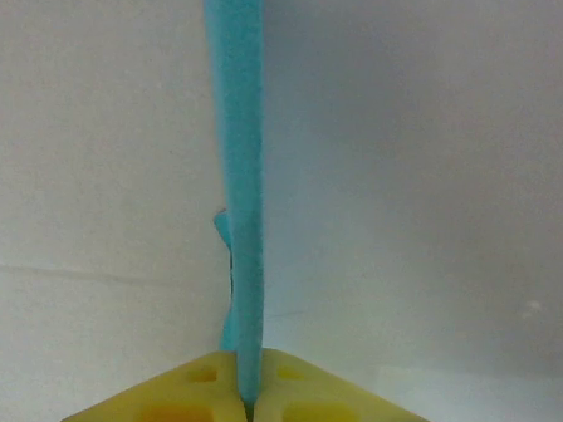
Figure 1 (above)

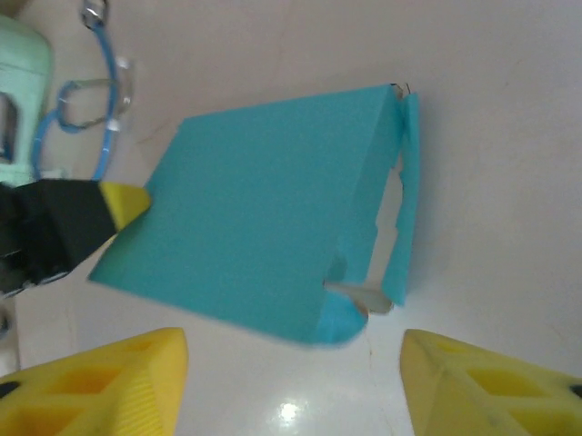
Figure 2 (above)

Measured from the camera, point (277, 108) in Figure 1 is 9cm away.
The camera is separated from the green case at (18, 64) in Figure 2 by 49cm.
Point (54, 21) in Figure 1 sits 9cm from the camera.
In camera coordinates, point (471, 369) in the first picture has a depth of 10cm.
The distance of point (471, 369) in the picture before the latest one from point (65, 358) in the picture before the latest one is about 9cm.
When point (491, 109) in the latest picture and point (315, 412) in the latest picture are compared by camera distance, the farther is point (315, 412) in the latest picture.
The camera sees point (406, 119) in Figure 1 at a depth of 9cm.
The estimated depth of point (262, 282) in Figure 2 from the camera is 17cm.
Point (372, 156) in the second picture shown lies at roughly 19cm from the camera.
